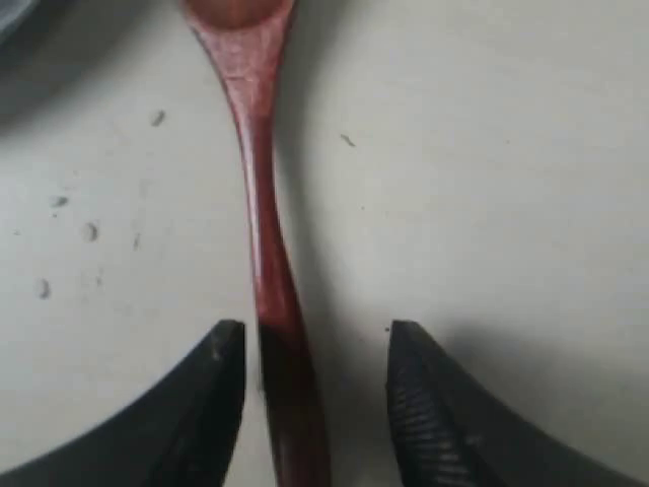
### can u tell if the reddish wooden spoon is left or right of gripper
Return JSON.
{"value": "left"}

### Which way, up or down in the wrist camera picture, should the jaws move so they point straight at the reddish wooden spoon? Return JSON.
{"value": "up"}

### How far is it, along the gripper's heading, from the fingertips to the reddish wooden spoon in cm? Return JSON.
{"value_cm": 3.4}

